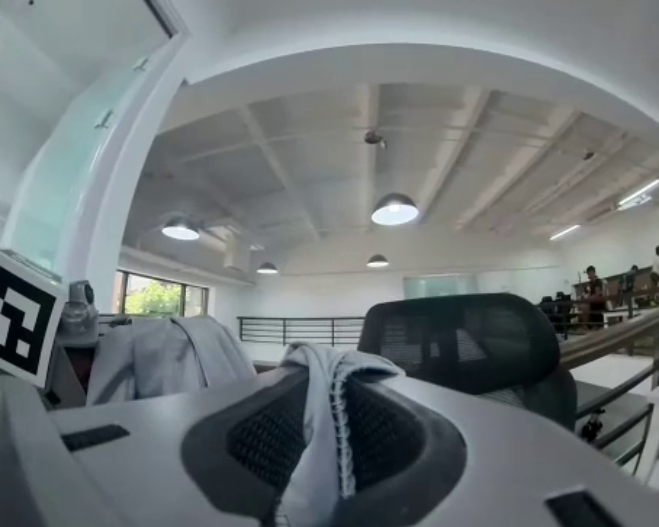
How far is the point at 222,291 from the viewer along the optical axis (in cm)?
616.7

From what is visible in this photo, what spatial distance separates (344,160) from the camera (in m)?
3.556

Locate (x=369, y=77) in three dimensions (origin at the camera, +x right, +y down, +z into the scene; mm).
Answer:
(177, -847, 808)

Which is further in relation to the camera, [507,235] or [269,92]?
[507,235]

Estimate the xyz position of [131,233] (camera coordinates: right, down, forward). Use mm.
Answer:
(-4249, -636, 3761)

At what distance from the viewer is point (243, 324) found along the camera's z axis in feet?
21.370

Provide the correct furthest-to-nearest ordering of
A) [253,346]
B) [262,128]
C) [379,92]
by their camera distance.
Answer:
[253,346], [262,128], [379,92]

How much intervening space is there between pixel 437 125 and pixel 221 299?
664.3 cm

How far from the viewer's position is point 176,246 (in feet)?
14.875

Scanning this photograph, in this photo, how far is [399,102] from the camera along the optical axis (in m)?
2.443

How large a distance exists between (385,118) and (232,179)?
110.02 inches

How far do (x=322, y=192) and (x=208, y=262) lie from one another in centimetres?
333.3

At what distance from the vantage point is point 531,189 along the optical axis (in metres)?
3.797

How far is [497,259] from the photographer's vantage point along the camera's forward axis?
18.768 ft

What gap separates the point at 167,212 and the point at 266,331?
4237mm

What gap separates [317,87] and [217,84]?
480 mm

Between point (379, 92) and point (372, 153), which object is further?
point (372, 153)

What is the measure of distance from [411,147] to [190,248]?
5.227 meters

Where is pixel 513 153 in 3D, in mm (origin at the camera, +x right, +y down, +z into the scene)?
(3369, -2027, 3038)

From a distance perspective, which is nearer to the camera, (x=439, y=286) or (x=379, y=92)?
(x=379, y=92)

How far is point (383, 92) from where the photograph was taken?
230.7 centimetres

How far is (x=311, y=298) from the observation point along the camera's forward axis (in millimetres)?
6323

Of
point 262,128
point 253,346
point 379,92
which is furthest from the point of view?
point 253,346
